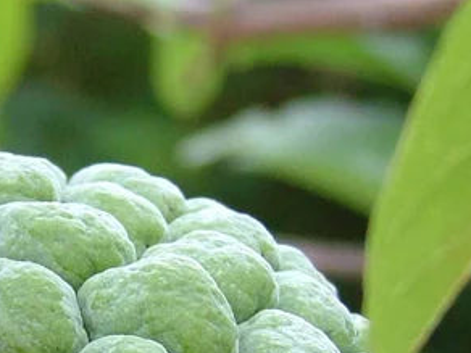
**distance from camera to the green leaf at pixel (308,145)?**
Approximately 44.0 cm

